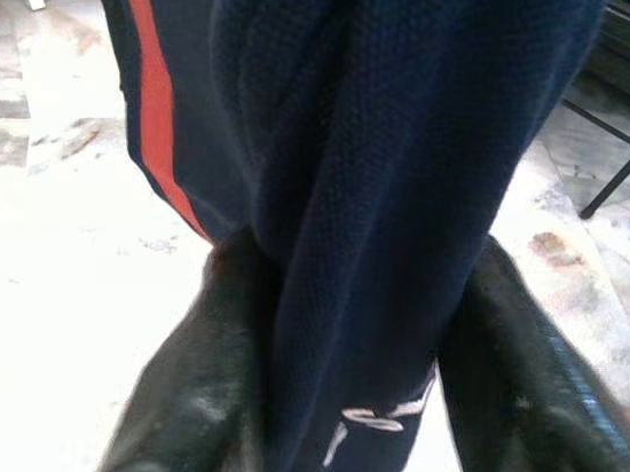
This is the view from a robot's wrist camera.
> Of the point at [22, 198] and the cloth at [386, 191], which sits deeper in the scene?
The point at [22, 198].
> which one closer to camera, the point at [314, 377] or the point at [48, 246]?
The point at [314, 377].
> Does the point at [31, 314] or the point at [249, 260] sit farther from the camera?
The point at [31, 314].
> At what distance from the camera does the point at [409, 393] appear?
8.4 centimeters.
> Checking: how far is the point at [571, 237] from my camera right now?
103.7 centimeters.
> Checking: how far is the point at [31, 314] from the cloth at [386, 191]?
91.2 centimeters.
